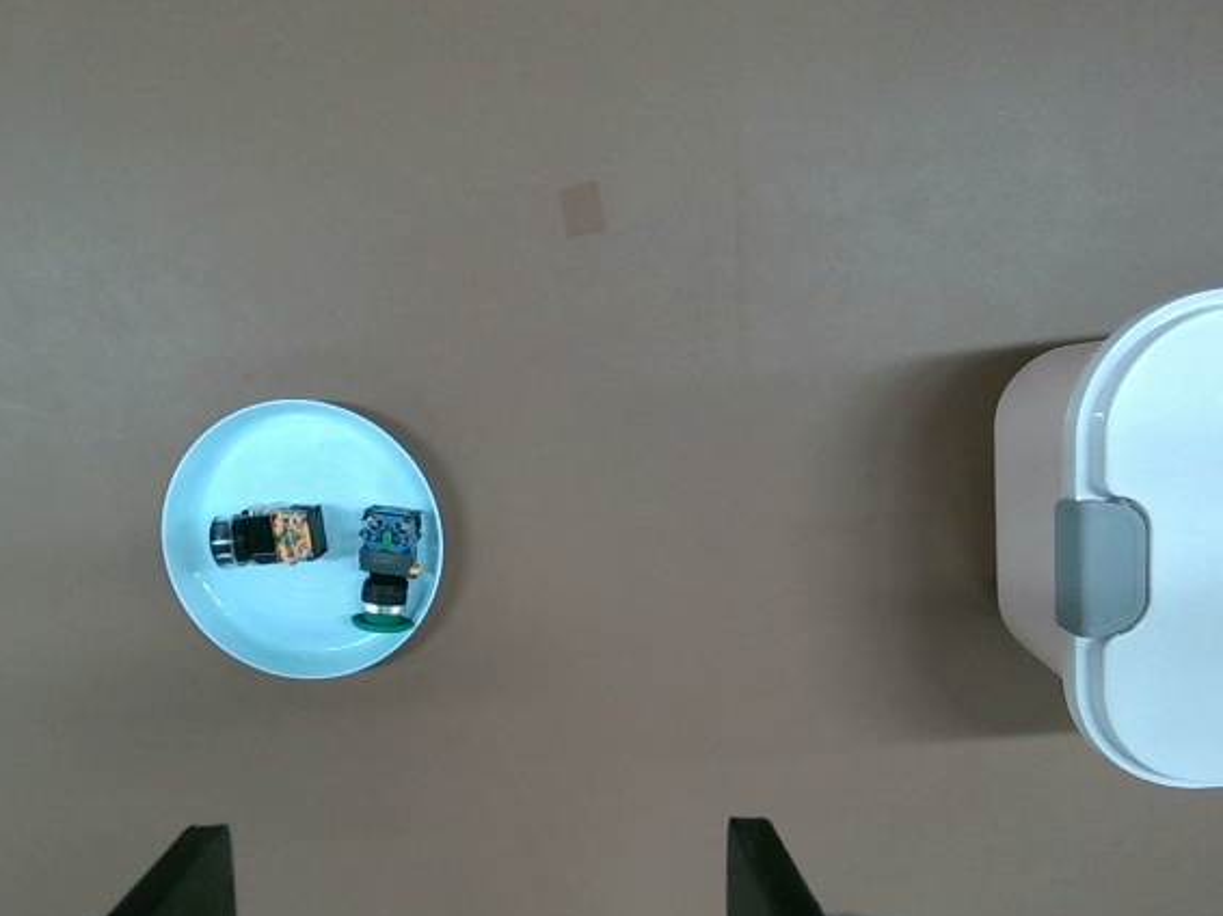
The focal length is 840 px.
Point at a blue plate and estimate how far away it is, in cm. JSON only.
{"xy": [219, 610], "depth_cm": 56.2}
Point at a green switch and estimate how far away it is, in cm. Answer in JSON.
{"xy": [392, 564], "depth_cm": 52.9}
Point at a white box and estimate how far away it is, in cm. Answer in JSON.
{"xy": [1159, 556], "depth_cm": 38.0}
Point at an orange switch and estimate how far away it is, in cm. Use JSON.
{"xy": [266, 536], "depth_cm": 52.8}
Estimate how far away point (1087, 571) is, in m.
0.382
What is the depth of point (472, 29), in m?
0.495
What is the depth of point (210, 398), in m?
0.544
